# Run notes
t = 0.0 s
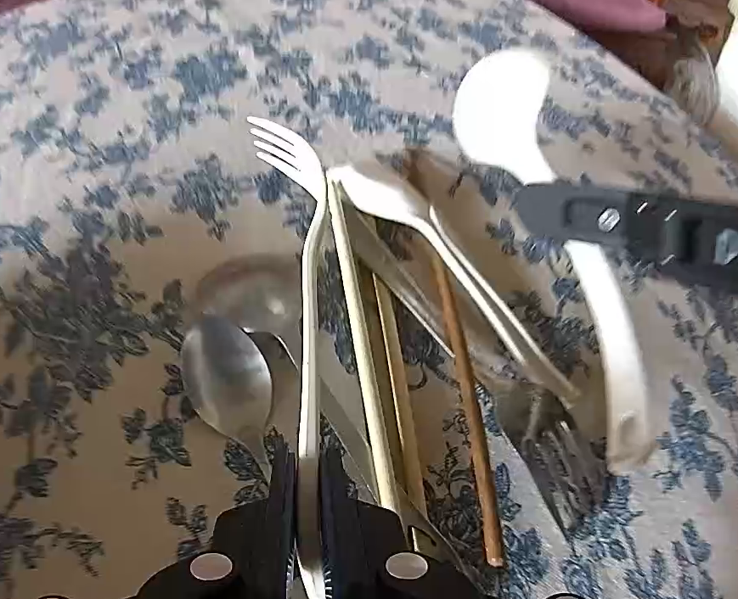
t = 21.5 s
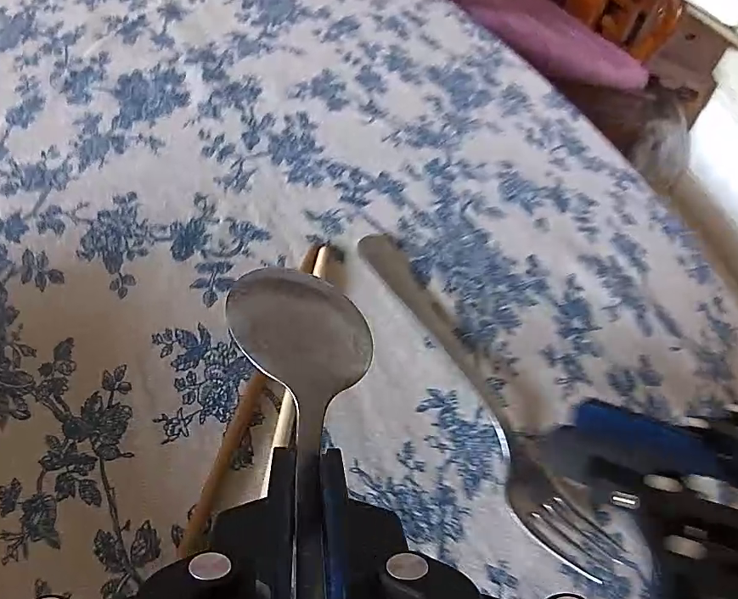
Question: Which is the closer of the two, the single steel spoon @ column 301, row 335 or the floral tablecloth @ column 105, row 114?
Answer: Going with the single steel spoon.

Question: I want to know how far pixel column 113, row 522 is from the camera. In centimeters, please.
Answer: Its depth is about 13.9 cm.

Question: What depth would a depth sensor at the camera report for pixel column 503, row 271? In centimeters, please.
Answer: I'd estimate 25.7 cm.

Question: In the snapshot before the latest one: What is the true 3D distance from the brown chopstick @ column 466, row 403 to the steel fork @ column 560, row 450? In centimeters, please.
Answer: ~4.2 cm

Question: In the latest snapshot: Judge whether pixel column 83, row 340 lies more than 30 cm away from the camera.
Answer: No

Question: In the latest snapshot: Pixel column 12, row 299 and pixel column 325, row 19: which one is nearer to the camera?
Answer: Looks like pixel column 12, row 299.

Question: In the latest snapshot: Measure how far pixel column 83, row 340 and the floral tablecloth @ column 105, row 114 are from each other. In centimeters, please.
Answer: About 15.2 cm apart.

